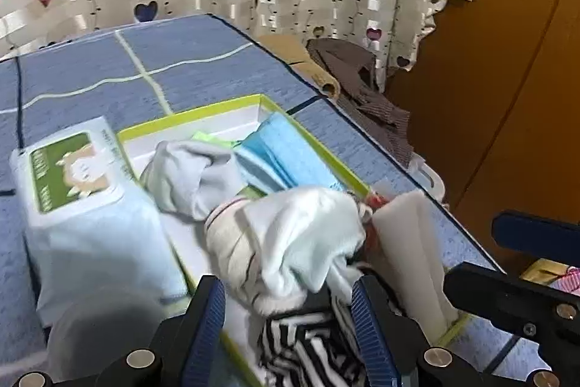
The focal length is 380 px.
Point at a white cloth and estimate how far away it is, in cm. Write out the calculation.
Location: (190, 176)
Opposite edges: (184, 216), (204, 141)
Size in pixels = sqrt((204 - 184)^2 + (216 - 141)^2) = 78 px
Real size: about 5.4 cm
Depth = focal length * real size / size in pixels = 380 * 5.4 / 78 = 26.3 cm
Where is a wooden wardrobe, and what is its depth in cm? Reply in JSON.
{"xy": [547, 93], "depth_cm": 73.6}
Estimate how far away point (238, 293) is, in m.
0.227
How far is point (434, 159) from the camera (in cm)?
111.2
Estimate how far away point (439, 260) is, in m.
0.237
